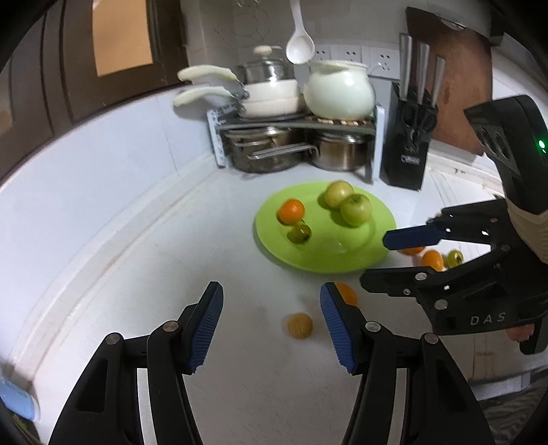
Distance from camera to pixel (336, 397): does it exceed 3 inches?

Yes

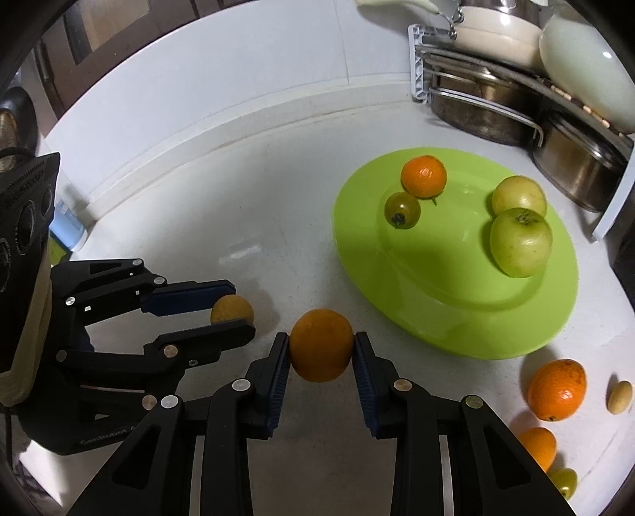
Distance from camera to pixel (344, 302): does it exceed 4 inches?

Yes

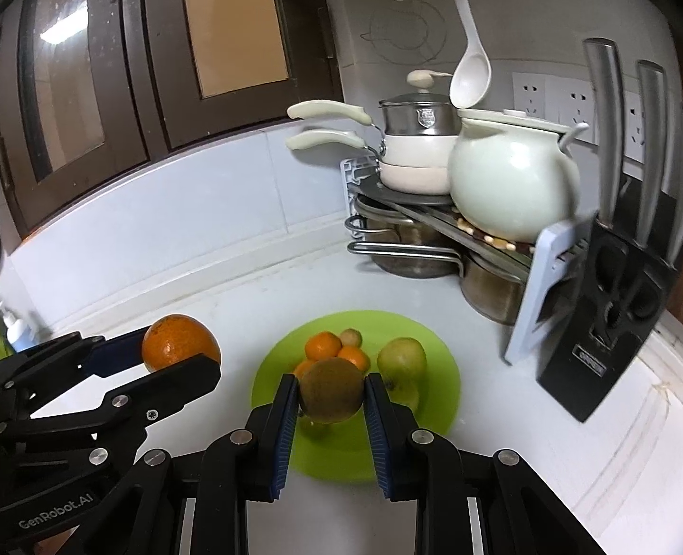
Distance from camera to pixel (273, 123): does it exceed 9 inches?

Yes

